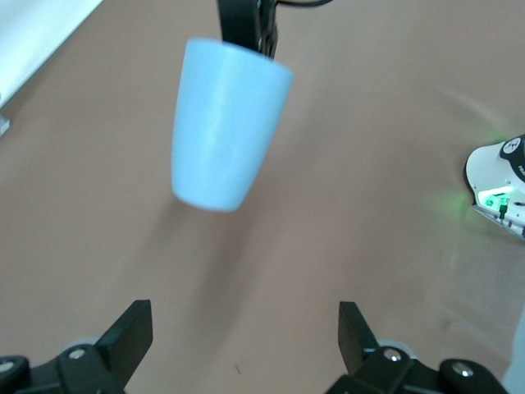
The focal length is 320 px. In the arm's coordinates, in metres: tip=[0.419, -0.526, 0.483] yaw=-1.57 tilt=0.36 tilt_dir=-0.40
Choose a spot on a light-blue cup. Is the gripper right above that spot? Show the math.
Light-blue cup: pixel (234, 89)
Going straight down, the gripper lands at: (226, 289)
Error right in the picture ≈ -0.005 m, ignoring height (the point only appears right of the landing spot because of the viewpoint)
Error up in the picture ≈ 0.147 m
Picture right, in the arm's axes = (cos(yaw), sin(yaw)) = (cos(-1.57), sin(-1.57)) = (0.001, -1.000)
Picture up, in the arm's axes = (-sin(yaw), cos(yaw)) = (1.000, 0.001)
Move = error right × picture right + error up × picture up = -0.005 × (0.001, -1.000) + 0.147 × (1.000, 0.001) = (0.147, 0.005) m
Target = tip + move = (0.419, -0.526) + (0.147, 0.005) = (0.566, -0.521) m
Length of the move = √(0.147² + 0.005²) = 0.147 m
Lined up (within 0.02 m)? 0.147 ≥ 0.02, so no
